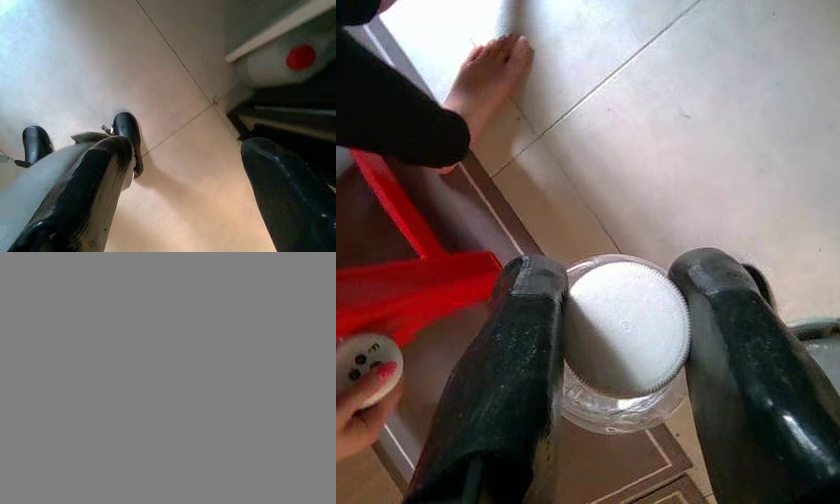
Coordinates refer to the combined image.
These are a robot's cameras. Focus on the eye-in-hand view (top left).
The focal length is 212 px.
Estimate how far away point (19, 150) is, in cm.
61.5
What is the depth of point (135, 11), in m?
0.58
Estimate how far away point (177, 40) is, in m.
0.60
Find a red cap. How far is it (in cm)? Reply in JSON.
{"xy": [300, 57], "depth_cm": 40.5}
